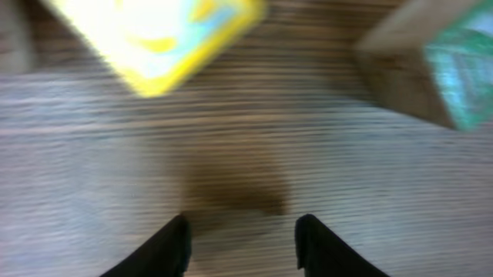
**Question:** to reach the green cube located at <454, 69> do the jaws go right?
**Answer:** yes

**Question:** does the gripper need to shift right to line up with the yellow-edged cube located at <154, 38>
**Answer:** no

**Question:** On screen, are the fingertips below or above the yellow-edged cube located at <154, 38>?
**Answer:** below

